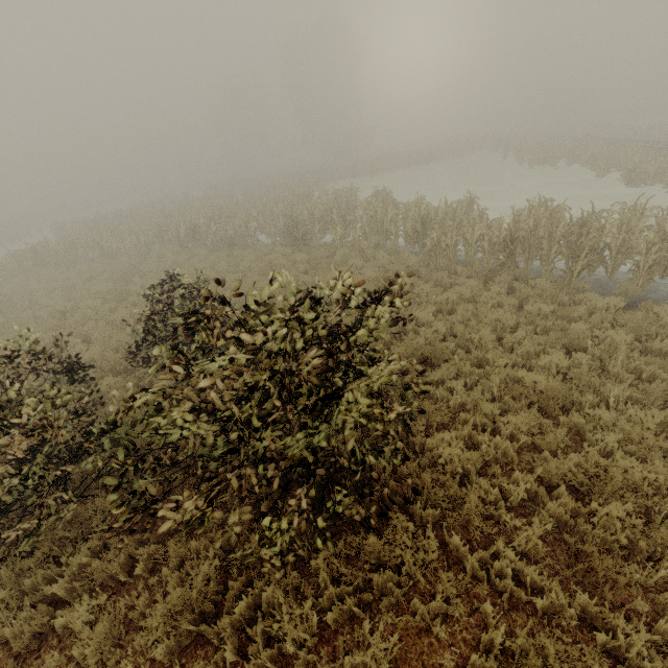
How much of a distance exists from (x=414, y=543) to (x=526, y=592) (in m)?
1.33

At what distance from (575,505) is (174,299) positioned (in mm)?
8042

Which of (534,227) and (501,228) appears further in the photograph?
(501,228)

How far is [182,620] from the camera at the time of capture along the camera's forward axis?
13.1 ft

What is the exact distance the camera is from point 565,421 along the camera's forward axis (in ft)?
18.8

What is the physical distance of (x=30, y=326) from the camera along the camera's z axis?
42.5ft

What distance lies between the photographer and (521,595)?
381 cm

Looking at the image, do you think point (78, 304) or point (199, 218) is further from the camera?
point (199, 218)

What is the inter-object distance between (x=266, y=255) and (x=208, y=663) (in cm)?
1469

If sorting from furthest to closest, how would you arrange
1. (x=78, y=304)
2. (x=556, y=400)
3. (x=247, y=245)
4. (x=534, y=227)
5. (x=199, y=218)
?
(x=199, y=218) → (x=247, y=245) → (x=78, y=304) → (x=534, y=227) → (x=556, y=400)

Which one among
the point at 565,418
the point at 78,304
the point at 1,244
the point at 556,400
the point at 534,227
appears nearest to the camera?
the point at 565,418

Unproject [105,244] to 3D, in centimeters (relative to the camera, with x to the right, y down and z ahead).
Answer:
(-1513, -592, 2216)

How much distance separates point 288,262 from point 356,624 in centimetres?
1265

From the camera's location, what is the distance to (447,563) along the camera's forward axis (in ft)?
14.2

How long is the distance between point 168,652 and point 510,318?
8.61 metres

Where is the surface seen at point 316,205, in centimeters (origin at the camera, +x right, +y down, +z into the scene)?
(-102, -765, 1983)

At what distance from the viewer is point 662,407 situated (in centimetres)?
562

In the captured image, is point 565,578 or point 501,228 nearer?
point 565,578

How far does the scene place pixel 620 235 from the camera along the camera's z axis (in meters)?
9.30

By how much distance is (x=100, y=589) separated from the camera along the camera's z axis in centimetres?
471
